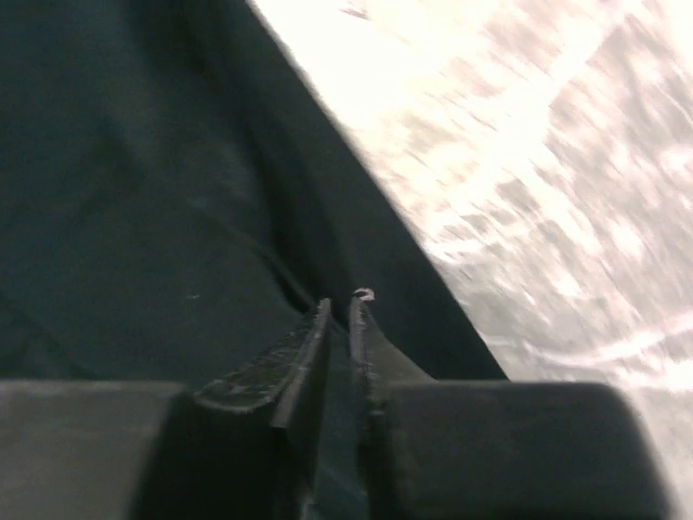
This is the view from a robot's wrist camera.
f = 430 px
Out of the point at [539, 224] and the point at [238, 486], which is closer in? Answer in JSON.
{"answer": "point at [238, 486]"}
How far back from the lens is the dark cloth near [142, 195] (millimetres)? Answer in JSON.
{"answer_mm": 195}
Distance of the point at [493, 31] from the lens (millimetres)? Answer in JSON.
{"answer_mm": 179}
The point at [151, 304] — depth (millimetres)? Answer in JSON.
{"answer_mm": 205}
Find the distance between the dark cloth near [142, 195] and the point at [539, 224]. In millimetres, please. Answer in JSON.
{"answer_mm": 184}
